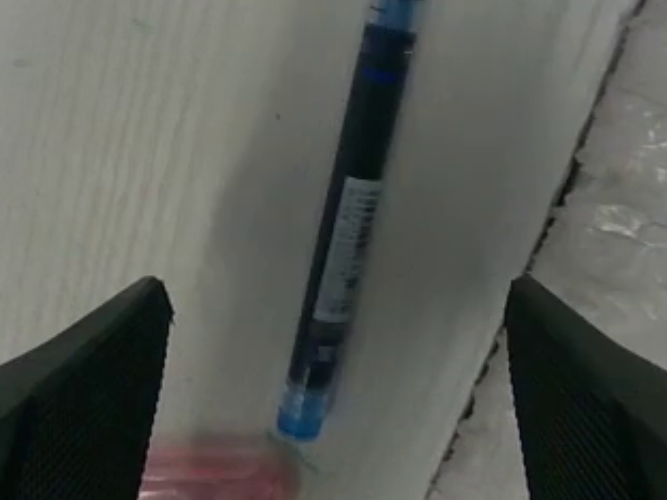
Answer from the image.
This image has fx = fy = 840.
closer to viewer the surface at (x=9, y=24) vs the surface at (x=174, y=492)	The surface at (x=9, y=24).
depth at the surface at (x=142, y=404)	13.6 cm.
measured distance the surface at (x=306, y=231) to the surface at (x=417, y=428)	4.9 cm.
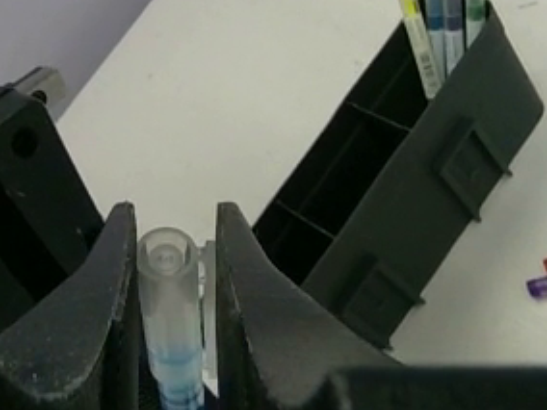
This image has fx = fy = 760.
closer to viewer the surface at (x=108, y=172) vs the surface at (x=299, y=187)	The surface at (x=299, y=187).
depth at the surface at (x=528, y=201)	45.8 cm.
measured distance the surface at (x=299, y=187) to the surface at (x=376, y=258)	5.7 cm.
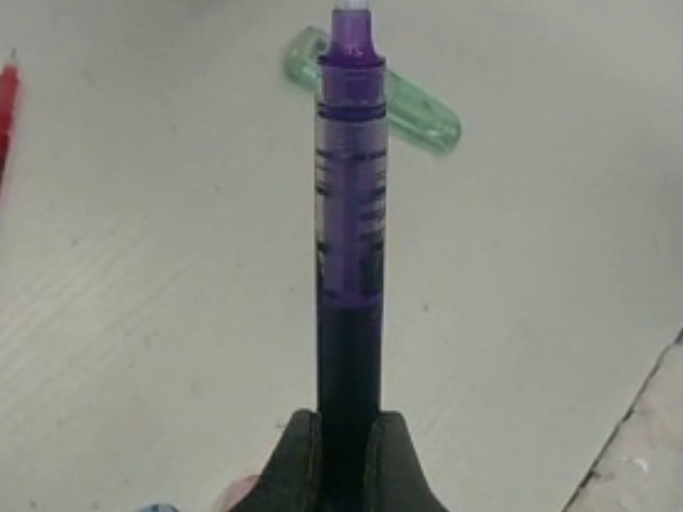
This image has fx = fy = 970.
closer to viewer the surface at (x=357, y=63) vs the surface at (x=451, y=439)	The surface at (x=357, y=63).
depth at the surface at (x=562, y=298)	44.3 cm.
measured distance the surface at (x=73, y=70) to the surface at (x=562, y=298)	23.4 cm.
